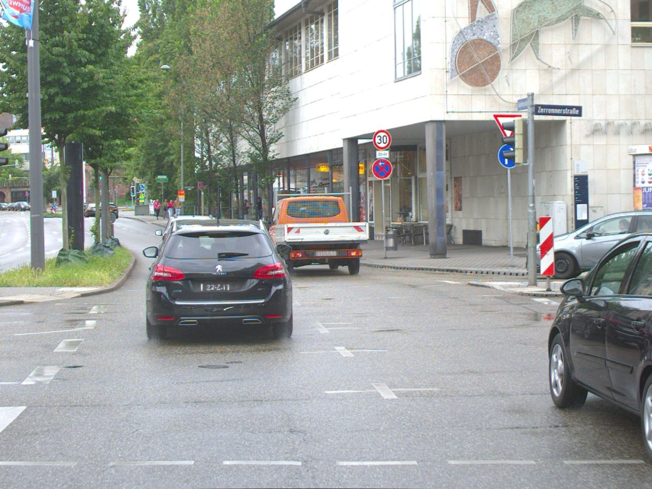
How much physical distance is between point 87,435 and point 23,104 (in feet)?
74.6

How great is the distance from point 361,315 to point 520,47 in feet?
64.9

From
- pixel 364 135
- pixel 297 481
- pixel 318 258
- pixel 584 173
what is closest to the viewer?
pixel 297 481

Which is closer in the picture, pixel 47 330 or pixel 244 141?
pixel 47 330

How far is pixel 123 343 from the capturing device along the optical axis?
1682 cm

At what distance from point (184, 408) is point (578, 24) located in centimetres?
2996

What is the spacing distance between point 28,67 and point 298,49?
35709 mm

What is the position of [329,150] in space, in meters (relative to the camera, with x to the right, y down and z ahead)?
(0.17, -3.95, 59.36)

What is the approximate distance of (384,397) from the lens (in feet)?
39.2

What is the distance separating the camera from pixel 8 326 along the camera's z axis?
1953cm

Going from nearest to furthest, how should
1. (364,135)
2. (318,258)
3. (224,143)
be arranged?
(318,258), (364,135), (224,143)

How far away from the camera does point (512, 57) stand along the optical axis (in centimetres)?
3893

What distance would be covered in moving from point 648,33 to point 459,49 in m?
8.95

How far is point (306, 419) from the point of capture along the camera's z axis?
10.9m

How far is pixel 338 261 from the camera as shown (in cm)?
3419

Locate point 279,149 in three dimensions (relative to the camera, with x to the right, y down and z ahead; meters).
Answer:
(-2.14, -4.38, 64.67)

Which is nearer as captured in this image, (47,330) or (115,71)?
(47,330)

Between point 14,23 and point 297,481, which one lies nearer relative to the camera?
point 297,481

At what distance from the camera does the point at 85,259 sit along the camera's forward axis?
32.6 metres

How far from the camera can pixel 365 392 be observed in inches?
483

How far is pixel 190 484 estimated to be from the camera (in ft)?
26.8

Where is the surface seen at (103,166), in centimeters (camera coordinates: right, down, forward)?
(-646, -224, 4043)

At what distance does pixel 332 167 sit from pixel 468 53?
2795 cm
